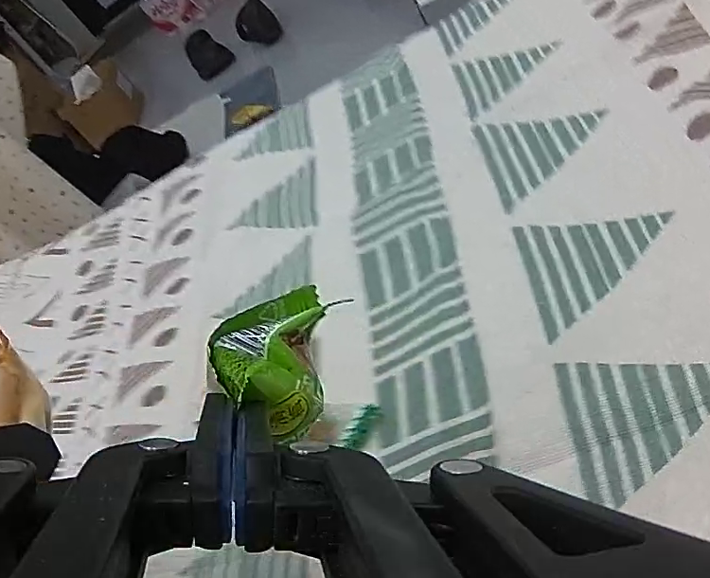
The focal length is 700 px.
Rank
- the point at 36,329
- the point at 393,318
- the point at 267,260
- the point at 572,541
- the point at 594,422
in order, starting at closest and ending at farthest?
1. the point at 572,541
2. the point at 594,422
3. the point at 393,318
4. the point at 267,260
5. the point at 36,329

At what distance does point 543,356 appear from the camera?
11.04 inches

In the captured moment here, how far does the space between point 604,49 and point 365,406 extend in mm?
240

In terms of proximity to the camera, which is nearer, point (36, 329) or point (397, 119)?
point (397, 119)

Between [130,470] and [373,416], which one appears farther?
[373,416]

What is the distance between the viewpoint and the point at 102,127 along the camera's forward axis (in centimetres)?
197.1

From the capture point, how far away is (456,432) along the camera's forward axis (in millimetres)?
281

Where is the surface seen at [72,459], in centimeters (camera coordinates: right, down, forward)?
(-17.4, 11.0, 41.0)

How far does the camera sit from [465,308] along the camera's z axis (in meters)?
0.322

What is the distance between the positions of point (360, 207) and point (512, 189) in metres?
0.101

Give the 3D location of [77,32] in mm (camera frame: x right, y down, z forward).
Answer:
(-1331, -1252, 3095)

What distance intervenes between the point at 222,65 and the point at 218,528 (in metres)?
2.006

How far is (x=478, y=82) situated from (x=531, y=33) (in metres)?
0.050

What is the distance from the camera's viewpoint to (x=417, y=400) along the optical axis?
0.996ft

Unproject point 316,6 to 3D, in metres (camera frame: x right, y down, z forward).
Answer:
(-0.093, -0.802, 1.904)

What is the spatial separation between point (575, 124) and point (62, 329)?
417 mm

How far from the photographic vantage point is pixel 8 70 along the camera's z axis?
0.915m

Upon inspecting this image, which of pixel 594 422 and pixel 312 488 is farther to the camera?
pixel 594 422

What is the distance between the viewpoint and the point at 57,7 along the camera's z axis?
3.006 meters

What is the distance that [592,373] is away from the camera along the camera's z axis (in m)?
0.263

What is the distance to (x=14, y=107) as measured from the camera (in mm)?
933

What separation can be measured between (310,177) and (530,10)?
18.9 cm

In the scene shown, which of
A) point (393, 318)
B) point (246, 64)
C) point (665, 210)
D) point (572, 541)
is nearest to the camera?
point (572, 541)
